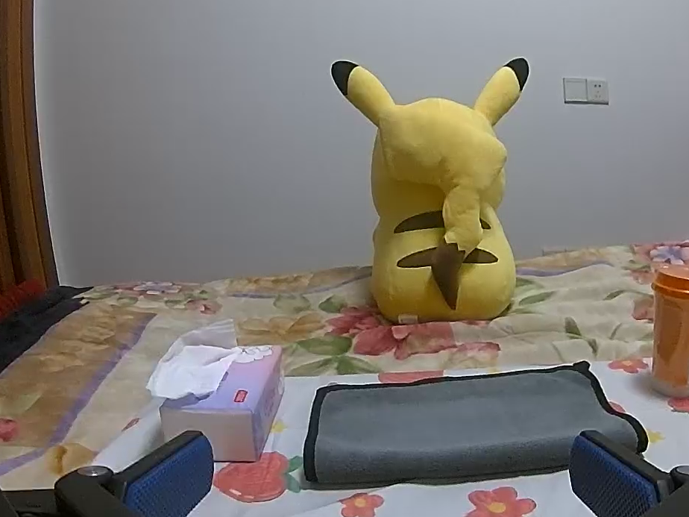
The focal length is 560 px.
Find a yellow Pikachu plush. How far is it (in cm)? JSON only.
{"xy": [441, 251], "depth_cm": 82.0}
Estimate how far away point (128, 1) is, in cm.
157.4
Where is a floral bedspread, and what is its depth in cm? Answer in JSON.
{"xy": [44, 418], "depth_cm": 55.5}
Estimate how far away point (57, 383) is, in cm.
63.7
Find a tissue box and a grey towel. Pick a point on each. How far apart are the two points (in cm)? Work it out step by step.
Tissue box: at (234, 418), depth ≈ 47.4 cm
Grey towel: at (487, 425), depth ≈ 51.2 cm
Offset in the image plane ≈ 23.0 cm
Depth offset = 51.2 - 47.4 = 3.8 cm
Distance = sqrt(offset in the image plane^2 + depth offset^2) = sqrt(23.0^2 + 3.8^2) = 23.3 cm
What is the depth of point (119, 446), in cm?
50.2
